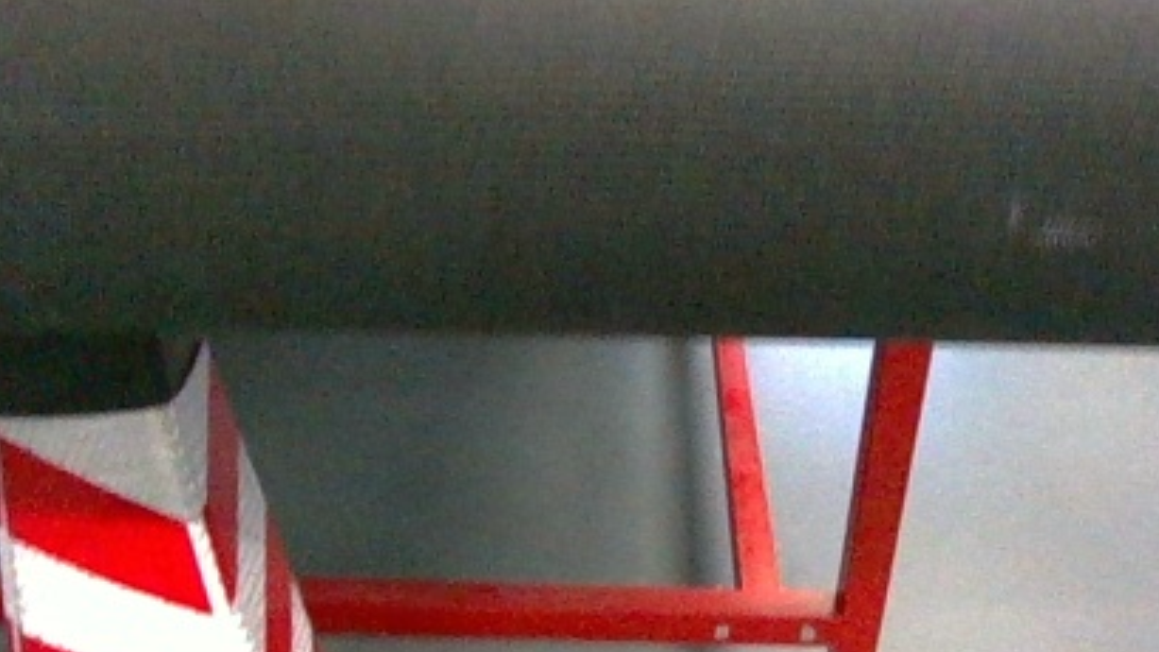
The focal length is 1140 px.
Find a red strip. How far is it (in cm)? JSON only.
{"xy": [117, 540], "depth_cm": 67.2}
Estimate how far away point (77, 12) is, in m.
0.232
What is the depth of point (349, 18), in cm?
23.2
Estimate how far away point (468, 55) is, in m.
0.229
